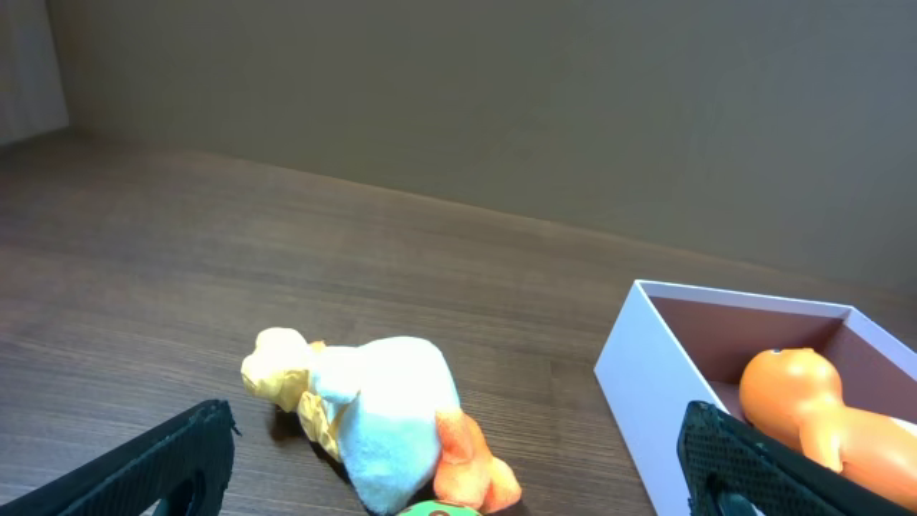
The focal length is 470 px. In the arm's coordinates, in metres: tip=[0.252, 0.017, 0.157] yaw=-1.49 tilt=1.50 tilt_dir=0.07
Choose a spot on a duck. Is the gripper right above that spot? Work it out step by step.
Duck: at (380, 416)
Going straight down, the gripper lands: below the picture
Error right in the picture ≈ -0.018 m
Error up in the picture ≈ 0.099 m
Picture right, in the arm's axes = (cos(yaw), sin(yaw)) = (cos(-1.49), sin(-1.49)) = (0.081, -0.997)
Picture up, in the arm's axes = (-sin(yaw), cos(yaw)) = (0.997, 0.081)
Move = error right × picture right + error up × picture up = -0.018 × (0.081, -0.997) + 0.099 × (0.997, 0.081) = (0.097, 0.026) m
New position = tip + move = (0.252, 0.017) + (0.097, 0.026) = (0.349, 0.043) m
Distance to move = √(0.097² + 0.026²) = 0.100 m
Lined up (within 0.02 m)? 0.100 ≥ 0.02, so no
